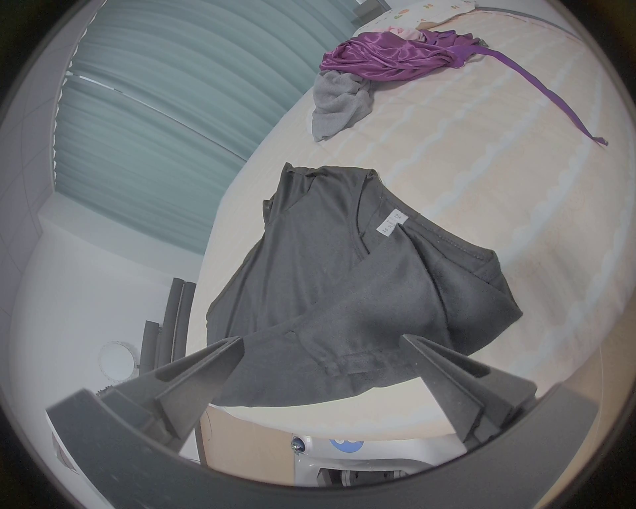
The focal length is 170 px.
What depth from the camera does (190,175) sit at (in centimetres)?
144.3

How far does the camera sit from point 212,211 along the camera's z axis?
1.85 meters

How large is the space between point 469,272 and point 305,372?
191 mm

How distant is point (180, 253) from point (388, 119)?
2936 millimetres

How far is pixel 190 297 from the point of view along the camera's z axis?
1838 mm

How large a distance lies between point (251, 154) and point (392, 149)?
1.62 metres

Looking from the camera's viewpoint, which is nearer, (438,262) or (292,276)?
(438,262)

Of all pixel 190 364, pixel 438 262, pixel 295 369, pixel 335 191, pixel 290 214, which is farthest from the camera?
pixel 290 214

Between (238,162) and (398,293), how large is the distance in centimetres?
181.9

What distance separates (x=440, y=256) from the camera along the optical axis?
0.401 feet

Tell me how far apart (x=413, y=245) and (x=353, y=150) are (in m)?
0.22

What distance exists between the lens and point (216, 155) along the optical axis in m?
1.36

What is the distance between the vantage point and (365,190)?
210 millimetres

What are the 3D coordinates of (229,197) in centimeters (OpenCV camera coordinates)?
(-58.3, -37.8, 102.9)

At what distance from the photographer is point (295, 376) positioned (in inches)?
7.15

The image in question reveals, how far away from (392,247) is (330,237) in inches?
3.67

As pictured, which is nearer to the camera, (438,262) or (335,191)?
(438,262)

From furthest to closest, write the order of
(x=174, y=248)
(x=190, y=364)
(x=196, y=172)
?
(x=174, y=248), (x=196, y=172), (x=190, y=364)

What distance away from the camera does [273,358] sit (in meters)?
0.22

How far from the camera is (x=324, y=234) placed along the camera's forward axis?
23.9cm

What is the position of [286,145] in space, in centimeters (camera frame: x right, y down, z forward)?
(-10.9, -37.8, 53.7)

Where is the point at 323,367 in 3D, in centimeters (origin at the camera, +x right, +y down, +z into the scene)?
(0.6, 11.6, 15.9)
